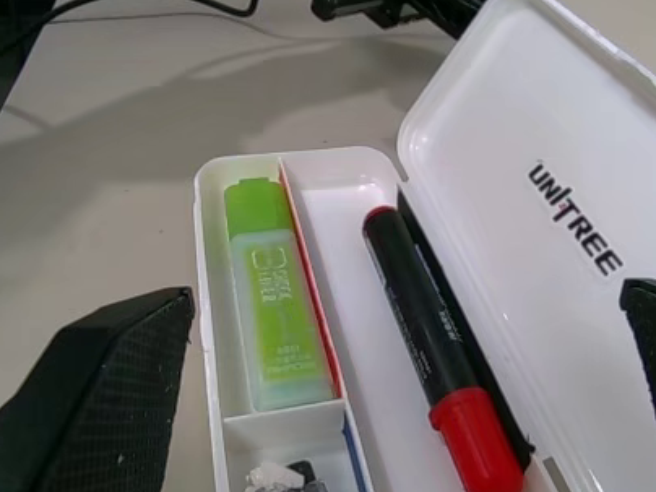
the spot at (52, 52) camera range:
41.0 centimeters
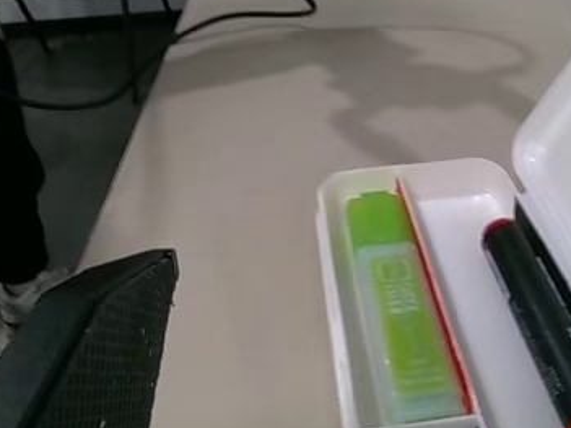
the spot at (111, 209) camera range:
33.1 centimeters
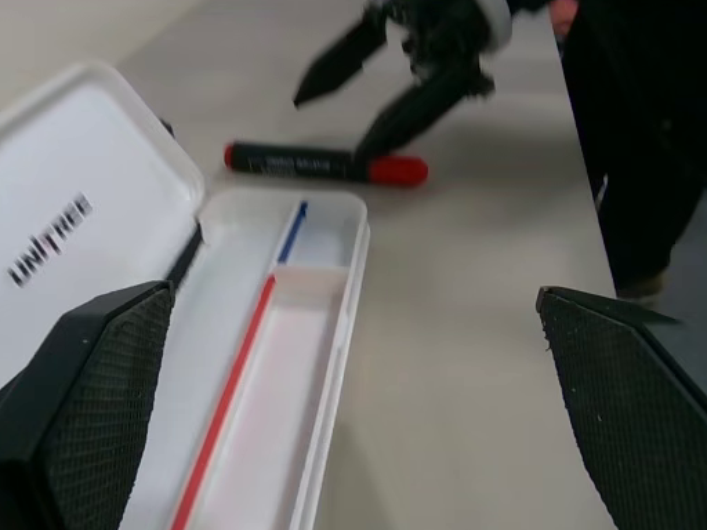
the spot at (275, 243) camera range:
27.5 centimeters
